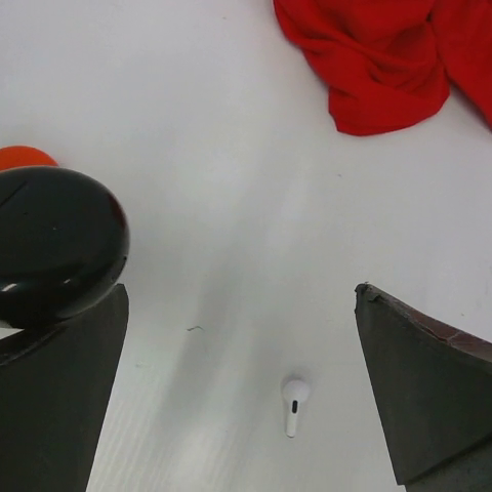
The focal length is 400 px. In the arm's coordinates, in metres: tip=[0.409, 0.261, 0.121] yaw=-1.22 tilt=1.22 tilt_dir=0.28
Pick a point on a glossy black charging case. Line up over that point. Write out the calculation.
Glossy black charging case: at (36, 246)
Going straight down, the gripper lands at: (206, 329)
Gap right in the image ≈ -0.059 m
Gap up in the image ≈ -0.003 m
Image right, in the arm's axes = (cos(yaw), sin(yaw)) = (cos(-1.22), sin(-1.22)) = (0.344, -0.939)
Image up, in the arm's axes = (-sin(yaw), cos(yaw)) = (0.939, 0.344)
Move = gap right · image right + gap up · image up = -0.059 · (0.344, -0.939) + (-0.003) · (0.939, 0.344) = (-0.023, 0.054) m
Goal = tip + move = (0.409, 0.261) + (-0.023, 0.054) = (0.386, 0.315) m
Distance to move = √((-0.023)² + 0.054²) = 0.059 m
Lined up before moving (within 0.02 m)? 0.059 ≥ 0.02, so no
